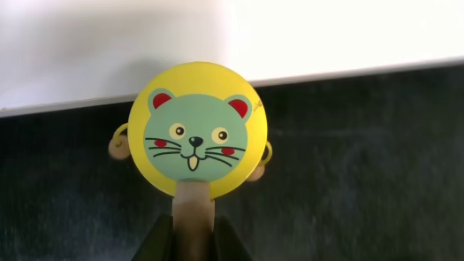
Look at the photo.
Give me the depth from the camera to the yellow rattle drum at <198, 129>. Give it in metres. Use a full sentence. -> Seen from the camera, the yellow rattle drum at <198, 129> lies at a depth of 0.103 metres.
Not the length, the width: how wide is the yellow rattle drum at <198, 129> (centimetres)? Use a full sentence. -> The physical width of the yellow rattle drum at <198, 129> comes out to 5.1 centimetres.
